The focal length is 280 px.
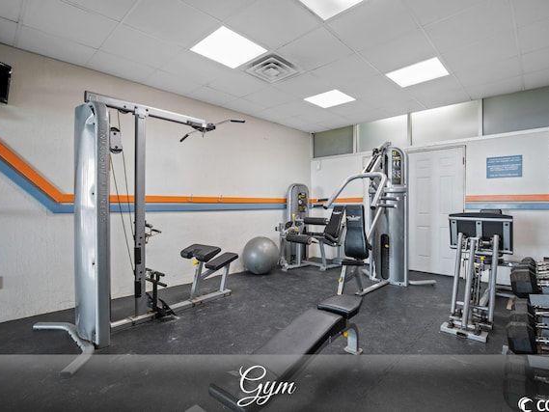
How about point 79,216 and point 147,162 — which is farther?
point 147,162

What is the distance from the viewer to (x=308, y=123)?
18.5 feet

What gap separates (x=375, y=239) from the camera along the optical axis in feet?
14.1

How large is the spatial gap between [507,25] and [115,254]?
15.5 ft

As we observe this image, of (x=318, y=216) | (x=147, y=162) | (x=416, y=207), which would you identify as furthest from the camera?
(x=318, y=216)

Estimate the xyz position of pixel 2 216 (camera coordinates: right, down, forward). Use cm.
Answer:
(-270, 11, 275)

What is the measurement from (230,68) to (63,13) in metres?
1.59

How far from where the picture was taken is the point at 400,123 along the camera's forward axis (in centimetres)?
507

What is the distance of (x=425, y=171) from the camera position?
189 inches

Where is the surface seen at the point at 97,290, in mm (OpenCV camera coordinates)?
(-1379, 662, 2173)

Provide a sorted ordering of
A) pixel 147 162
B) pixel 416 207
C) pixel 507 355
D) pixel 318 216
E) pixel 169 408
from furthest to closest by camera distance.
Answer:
1. pixel 318 216
2. pixel 416 207
3. pixel 147 162
4. pixel 507 355
5. pixel 169 408

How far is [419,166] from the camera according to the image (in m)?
4.88

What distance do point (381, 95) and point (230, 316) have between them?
3.63 m

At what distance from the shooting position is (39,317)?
2.86 metres

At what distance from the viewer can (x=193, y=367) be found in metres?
2.01

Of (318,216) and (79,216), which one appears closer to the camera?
(79,216)

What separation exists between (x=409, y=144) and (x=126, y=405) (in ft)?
16.8

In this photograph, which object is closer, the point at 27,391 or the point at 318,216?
the point at 27,391

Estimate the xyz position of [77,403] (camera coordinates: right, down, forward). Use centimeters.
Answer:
(-116, 117, 164)

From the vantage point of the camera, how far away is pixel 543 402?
1576mm

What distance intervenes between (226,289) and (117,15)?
3.10 m

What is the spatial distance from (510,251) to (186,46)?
3777 millimetres

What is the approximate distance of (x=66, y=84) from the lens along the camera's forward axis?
311cm
